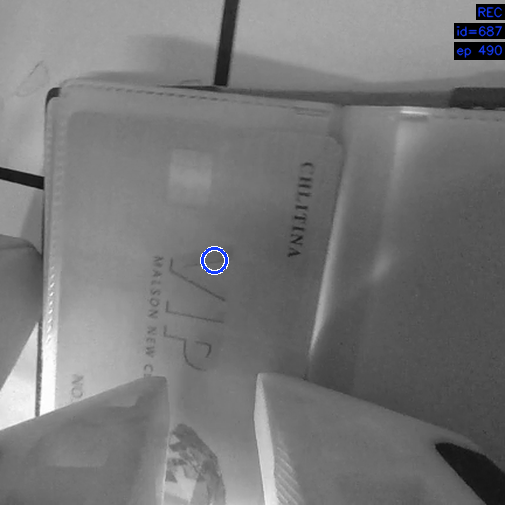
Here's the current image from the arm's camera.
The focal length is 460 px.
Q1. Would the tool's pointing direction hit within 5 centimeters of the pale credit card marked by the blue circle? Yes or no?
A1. Yes

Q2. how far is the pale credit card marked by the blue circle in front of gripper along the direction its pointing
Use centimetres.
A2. 1 centimeter

